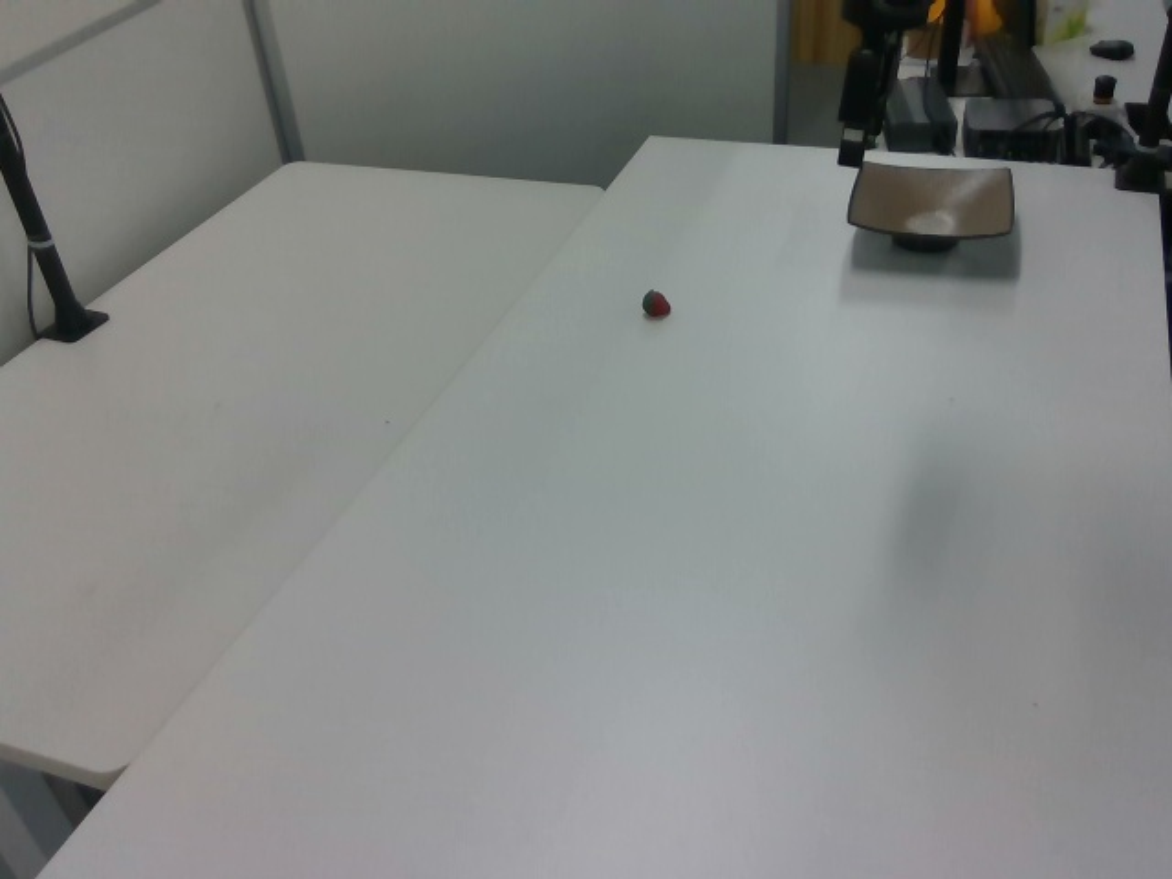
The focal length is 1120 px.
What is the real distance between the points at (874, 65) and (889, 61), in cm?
4.8
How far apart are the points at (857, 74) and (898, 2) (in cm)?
6.5
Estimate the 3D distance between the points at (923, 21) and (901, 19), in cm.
2.6
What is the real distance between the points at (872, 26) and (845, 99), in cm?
6.4
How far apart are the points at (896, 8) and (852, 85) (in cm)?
7.0
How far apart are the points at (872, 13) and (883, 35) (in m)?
0.020
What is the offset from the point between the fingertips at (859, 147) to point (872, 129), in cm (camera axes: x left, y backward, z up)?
-1.9, -3.0, 2.5
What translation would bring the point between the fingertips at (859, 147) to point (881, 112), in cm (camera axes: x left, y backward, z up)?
-2.5, -1.8, 3.8
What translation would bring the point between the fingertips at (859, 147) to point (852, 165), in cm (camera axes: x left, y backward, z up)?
1.6, 3.9, -2.6
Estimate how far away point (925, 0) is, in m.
0.934
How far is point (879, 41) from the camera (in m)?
0.942
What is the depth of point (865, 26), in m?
0.942
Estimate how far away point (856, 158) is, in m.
0.983
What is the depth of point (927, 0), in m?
0.935
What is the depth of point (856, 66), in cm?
93.0
